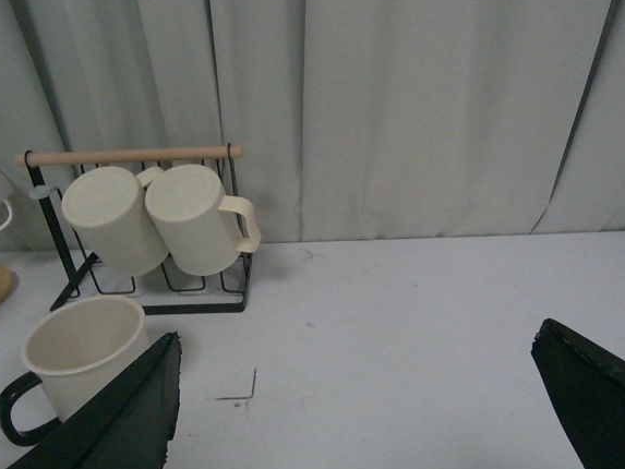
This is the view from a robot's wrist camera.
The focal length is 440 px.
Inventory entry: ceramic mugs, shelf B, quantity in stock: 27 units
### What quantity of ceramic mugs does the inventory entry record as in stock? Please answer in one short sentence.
The entry records 27 units in stock.

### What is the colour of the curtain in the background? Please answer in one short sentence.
The curtain is light grey.

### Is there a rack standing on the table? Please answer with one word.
Yes

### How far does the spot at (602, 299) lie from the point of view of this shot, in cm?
About 51.7 cm

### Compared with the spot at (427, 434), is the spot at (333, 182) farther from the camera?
Yes

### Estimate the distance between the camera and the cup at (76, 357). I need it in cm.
About 39.0 cm

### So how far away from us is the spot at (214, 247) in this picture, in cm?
About 44.9 cm

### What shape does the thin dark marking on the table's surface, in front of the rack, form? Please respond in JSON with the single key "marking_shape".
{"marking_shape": "right-angled corner"}

